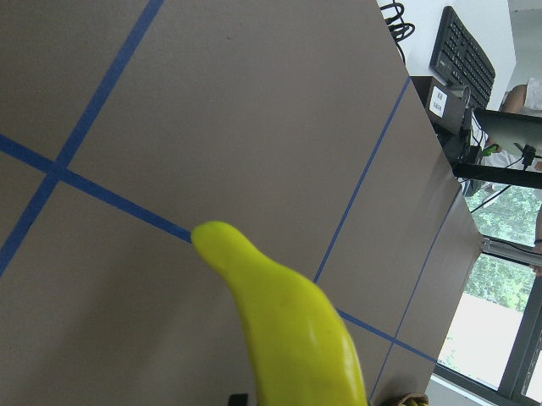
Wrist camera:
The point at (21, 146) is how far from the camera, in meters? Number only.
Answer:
0.275
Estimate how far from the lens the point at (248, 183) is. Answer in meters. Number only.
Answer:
0.441
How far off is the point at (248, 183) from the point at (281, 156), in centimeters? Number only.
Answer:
5.9
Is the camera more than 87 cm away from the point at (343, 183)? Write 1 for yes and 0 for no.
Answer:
0
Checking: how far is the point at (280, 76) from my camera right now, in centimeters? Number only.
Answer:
44.0
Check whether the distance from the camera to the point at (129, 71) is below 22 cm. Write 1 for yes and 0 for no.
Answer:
0
